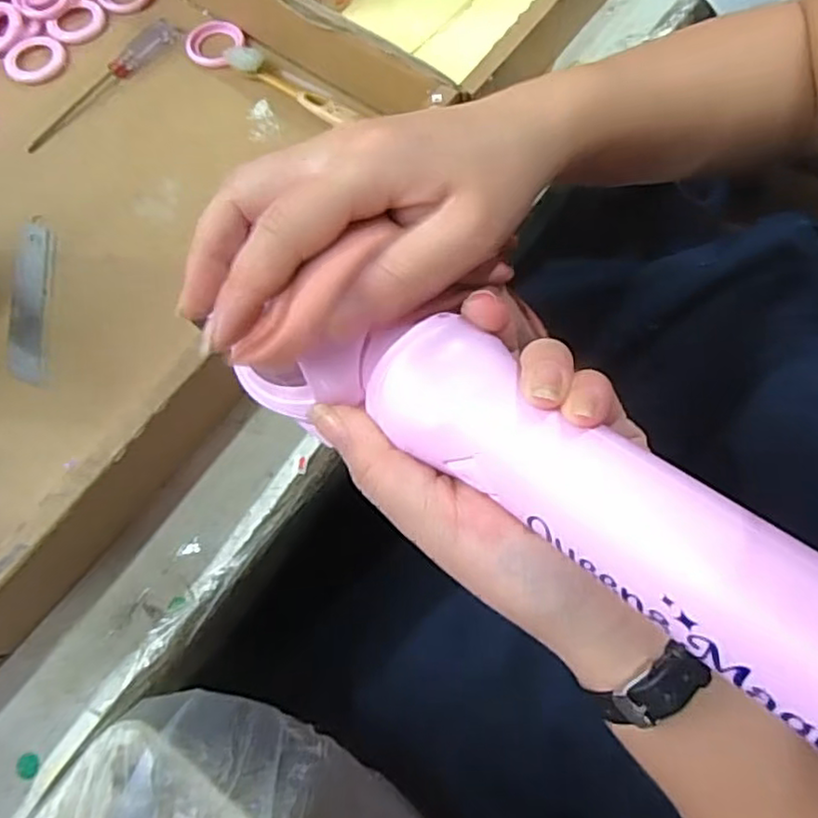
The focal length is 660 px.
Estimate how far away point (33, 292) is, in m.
0.363
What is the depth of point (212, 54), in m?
0.437
